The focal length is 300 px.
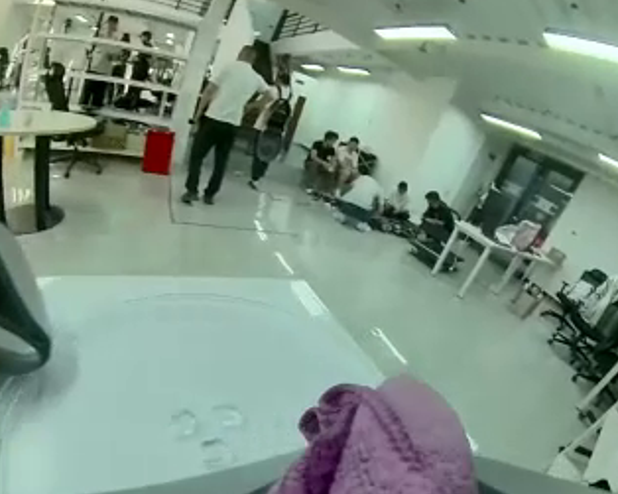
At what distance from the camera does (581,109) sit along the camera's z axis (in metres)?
2.824

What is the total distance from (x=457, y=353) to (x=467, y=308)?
107.6cm

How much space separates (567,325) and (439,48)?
4554 millimetres

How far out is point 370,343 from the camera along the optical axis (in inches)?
78.31

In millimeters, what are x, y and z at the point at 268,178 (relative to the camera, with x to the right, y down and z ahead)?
(-710, -1197, 5278)

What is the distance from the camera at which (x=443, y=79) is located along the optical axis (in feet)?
15.181

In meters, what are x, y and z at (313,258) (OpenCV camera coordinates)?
(0.046, 0.115, 2.957)

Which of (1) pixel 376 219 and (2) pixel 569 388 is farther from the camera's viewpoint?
(1) pixel 376 219

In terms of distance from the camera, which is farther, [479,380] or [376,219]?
[376,219]

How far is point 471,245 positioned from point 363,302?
4.011 meters

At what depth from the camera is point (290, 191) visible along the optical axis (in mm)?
4884

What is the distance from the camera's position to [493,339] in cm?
252.6

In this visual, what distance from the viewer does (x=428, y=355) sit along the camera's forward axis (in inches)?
79.71

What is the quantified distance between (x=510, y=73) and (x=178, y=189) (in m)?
4.536

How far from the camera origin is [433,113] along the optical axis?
480.6 centimetres

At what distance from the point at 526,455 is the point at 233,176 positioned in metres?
4.892

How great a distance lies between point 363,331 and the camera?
6.859ft

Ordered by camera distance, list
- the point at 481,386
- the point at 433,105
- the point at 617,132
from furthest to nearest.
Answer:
the point at 433,105, the point at 617,132, the point at 481,386

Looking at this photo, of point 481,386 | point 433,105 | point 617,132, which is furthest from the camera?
point 433,105

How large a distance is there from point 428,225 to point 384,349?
260.6cm

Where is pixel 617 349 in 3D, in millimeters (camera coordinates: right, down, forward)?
(3392, 1023, 2045)

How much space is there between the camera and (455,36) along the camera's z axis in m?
2.427

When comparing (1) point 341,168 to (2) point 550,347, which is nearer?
(2) point 550,347
